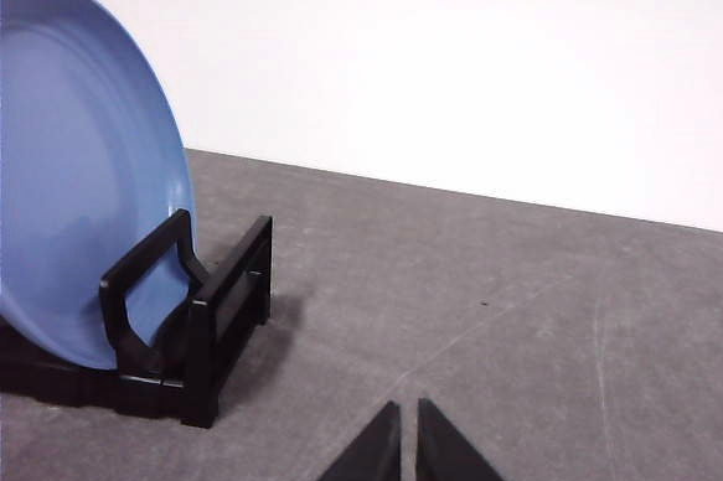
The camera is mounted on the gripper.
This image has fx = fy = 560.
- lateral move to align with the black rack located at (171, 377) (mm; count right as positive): -127
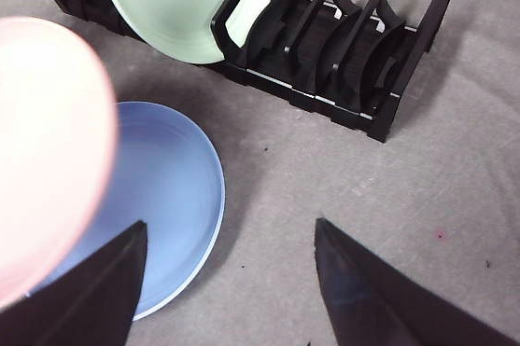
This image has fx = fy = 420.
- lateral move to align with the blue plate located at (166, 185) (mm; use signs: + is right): -58
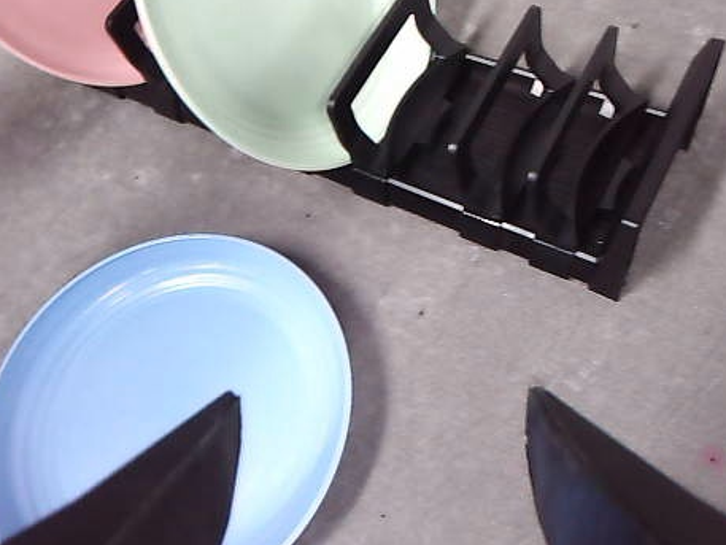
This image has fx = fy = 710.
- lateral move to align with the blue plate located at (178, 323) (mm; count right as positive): -116
